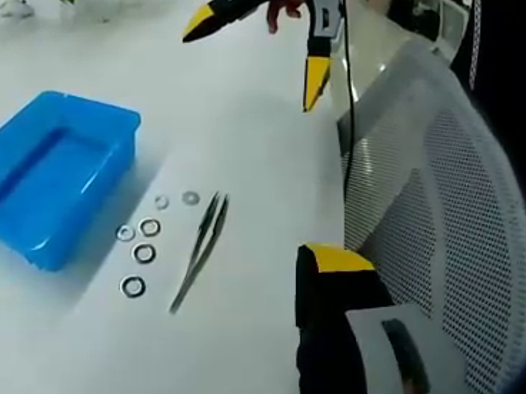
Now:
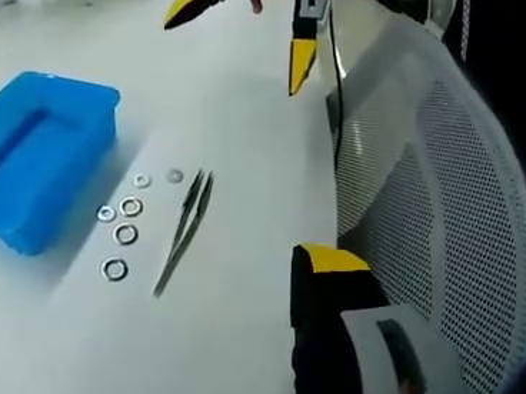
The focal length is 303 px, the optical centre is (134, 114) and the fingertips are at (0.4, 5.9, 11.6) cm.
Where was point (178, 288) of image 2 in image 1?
[193, 303]
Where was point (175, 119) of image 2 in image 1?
[192, 140]
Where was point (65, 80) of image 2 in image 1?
[86, 101]
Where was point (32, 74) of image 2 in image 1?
[53, 94]
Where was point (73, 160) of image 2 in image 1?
[93, 180]
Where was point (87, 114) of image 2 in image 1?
[108, 136]
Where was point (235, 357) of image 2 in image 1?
[243, 368]
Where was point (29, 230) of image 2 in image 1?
[49, 247]
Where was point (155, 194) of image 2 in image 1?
[172, 215]
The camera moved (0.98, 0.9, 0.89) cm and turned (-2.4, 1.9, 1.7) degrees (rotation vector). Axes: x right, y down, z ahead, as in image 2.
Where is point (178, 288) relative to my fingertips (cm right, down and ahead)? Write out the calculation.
In image 1: (193, 303)
Lens distortion: too large to triangulate
Depth ≈ 18.6 cm
Right of the camera ≈ 3.1 cm
Down from the camera ≈ 12.2 cm
Offset = (right, down, depth) − fingertips = (3.1, 12.2, 18.6) − (0.4, 5.9, 11.6) = (2.7, 6.3, 7.0) cm
If I closed now, would that point be between the fingertips? no
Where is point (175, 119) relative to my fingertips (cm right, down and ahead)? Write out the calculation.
In image 1: (192, 140)
Lens distortion: small
Corrected for the turn = (192, 140) rotated by (2.4, -1.9, -1.7) degrees = (182, 126)
Disparity in x = 182 − 175 = 7 px, too small to triangulate
Depth ≈ 33.1 cm
Right of the camera = (x − centre x) × depth / focal length = (175 − 134) × 33.1 / 303 = 4.5 cm
Down from the camera = (y − centre y) × depth / focal length = (119 − 114) × 33.1 / 303 = 0.5 cm
Offset = (right, down, depth) − fingertips = (4.5, 0.5, 33.1) − (0.4, 5.9, 11.6) = (4.1, -5.4, 21.5) cm
If I closed now, would that point be between the fingertips? no
